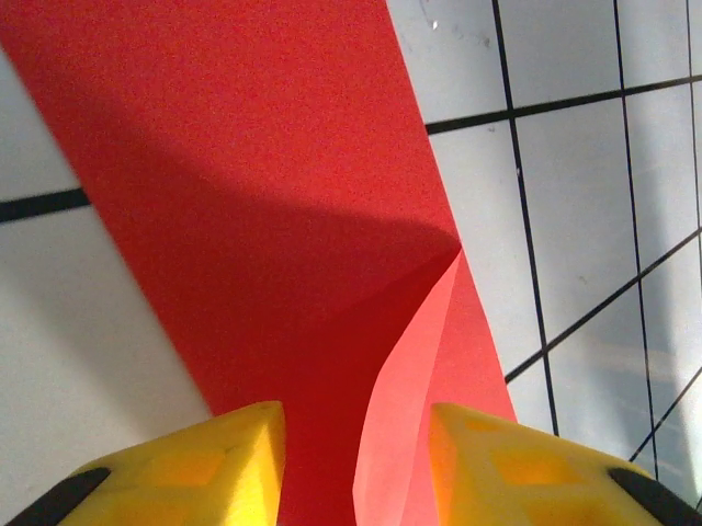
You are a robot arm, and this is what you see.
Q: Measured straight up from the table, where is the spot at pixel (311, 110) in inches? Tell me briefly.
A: Its height is 0.0in.
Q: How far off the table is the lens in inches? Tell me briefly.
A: It's 4.0in up.
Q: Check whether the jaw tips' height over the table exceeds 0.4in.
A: Yes
